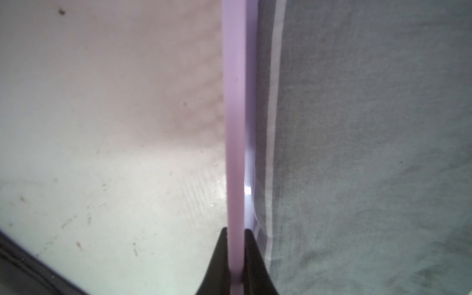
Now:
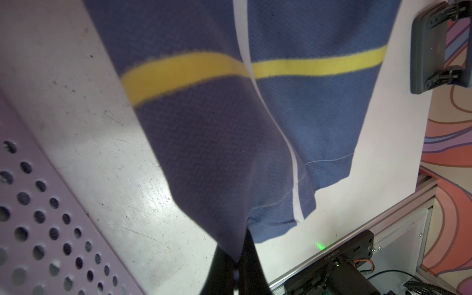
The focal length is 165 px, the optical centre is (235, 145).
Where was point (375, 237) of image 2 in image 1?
out of view
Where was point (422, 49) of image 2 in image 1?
out of view
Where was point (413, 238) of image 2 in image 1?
out of view
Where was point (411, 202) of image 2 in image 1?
out of view
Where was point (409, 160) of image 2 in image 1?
out of view
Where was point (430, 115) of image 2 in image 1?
out of view
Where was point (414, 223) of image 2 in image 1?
out of view
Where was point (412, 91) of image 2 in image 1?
out of view
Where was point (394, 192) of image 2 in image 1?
out of view
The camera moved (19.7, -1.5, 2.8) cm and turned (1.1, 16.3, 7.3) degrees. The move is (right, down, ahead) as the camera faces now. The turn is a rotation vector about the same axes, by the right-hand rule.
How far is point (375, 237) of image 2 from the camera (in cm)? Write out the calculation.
Same point in image 1: out of view, so can't triangulate
Depth by eye: about 33.0 cm
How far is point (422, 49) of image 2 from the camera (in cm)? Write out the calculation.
Same point in image 1: out of view, so can't triangulate
Depth by eye: about 22.4 cm
